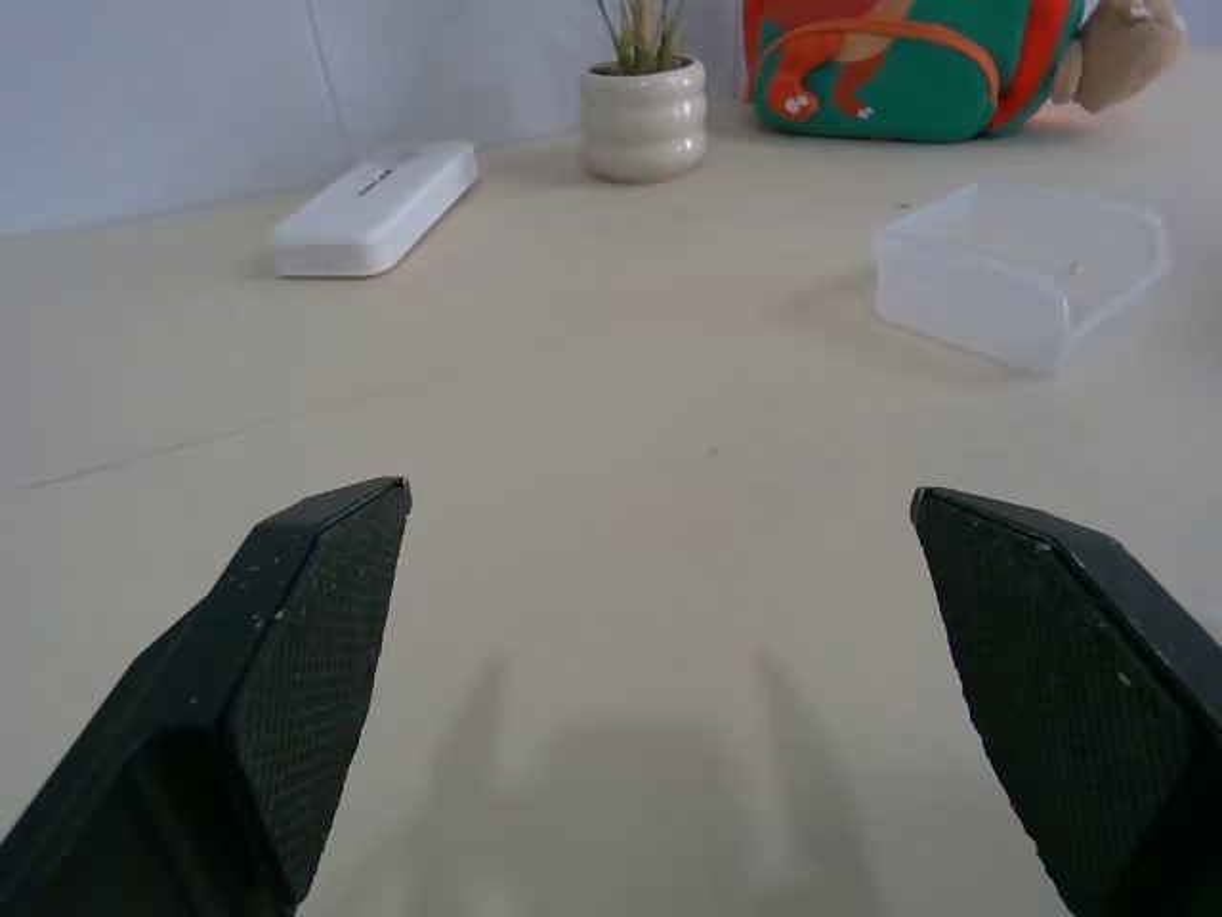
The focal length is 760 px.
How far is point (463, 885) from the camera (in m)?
0.168
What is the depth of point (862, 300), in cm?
38.9
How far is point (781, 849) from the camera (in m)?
0.169
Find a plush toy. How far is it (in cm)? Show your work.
Location: (875, 86)
Edge pixels: (749, 70), (1165, 70)
Size in the image = 1165 − 749 = 416 px
Physical size ≈ 31.0 cm
Depth = focal length × physical size / size in the image = 760 × 31.0 / 416 = 56.6 cm
